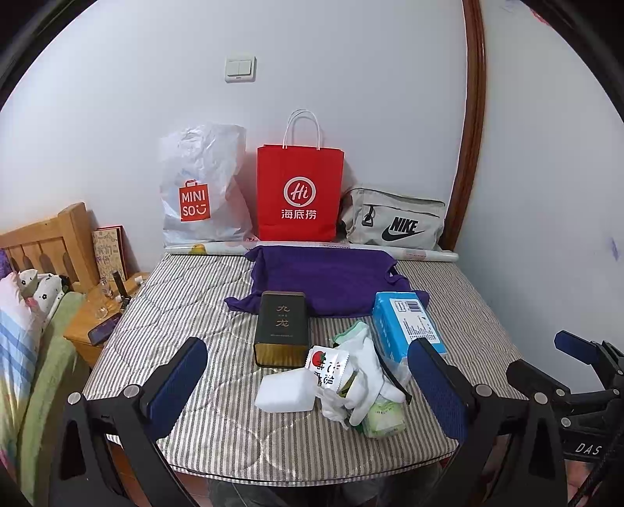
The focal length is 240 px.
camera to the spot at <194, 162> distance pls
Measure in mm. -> The camera sees the spot at <194, 162> at a depth of 503 millimetres.
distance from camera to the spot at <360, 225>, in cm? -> The spot at <360, 225> appears at a camera distance of 67.6 centimetres.
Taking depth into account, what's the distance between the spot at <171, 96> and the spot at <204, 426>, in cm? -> The direct distance between the spot at <171, 96> and the spot at <204, 426> works out to 83.5 centimetres.
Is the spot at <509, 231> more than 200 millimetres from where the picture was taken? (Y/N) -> Y
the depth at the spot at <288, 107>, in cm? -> The spot at <288, 107> has a depth from the camera of 58.1 centimetres.
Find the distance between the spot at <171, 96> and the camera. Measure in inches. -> From where the picture was taken, the spot at <171, 96> is about 19.7 inches away.
